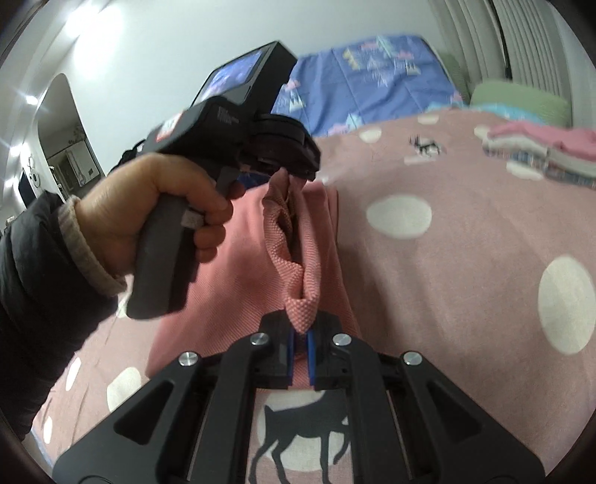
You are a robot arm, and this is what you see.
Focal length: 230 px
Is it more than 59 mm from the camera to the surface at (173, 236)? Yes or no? Yes.
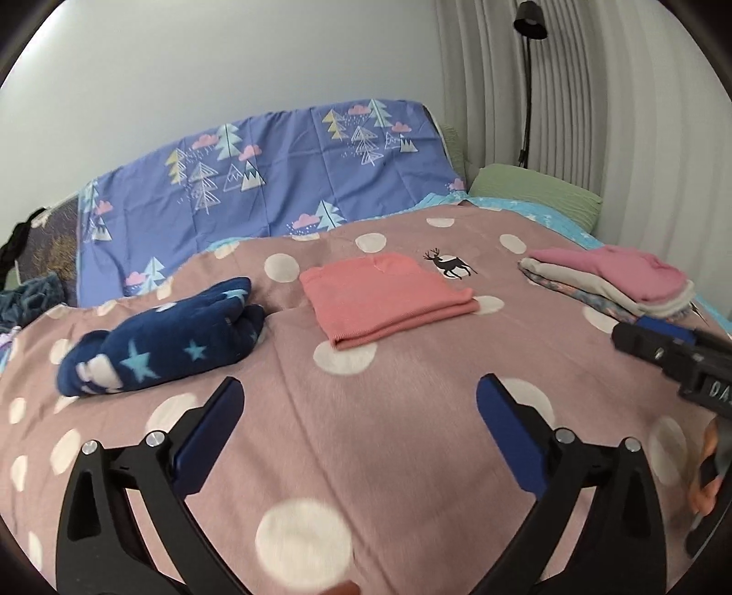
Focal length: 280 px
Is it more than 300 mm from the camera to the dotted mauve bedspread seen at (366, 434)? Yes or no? No.
